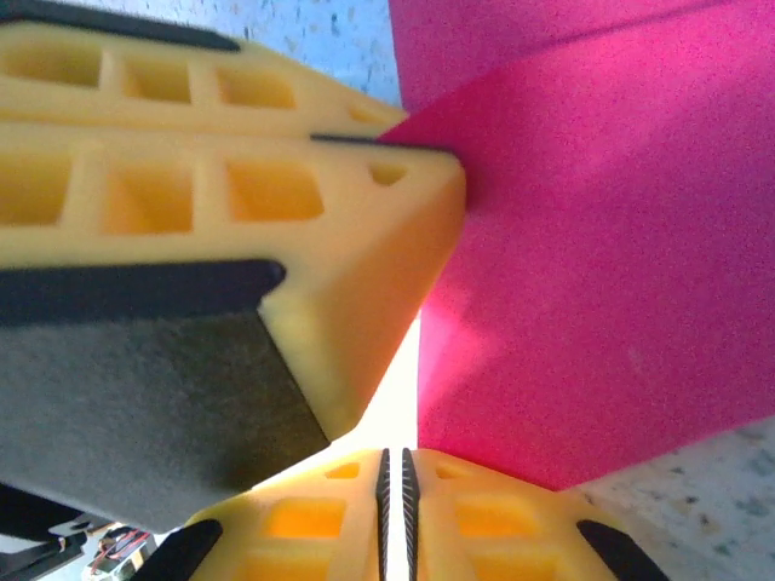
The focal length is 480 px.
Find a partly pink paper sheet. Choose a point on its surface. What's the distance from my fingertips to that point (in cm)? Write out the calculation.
Where the fingertips would meet: pixel (396, 471), depth ≈ 9.3 cm
Partly pink paper sheet: pixel (598, 320), depth ≈ 6.2 cm
Forward = object depth - fingertip depth = 6.2 - 9.3 = -3.1 cm
Right of the fingertips ≈ 2.6 cm
Down from the fingertips ≈ -3.1 cm
Straight-line distance = sqrt(forward^2 + right^2 + down^2) = sqrt((-3.1)^2 + 2.6^2 + (-3.1)^2) = 5.1 cm
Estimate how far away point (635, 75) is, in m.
0.05
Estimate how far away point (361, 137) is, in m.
0.06
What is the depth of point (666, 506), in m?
0.07
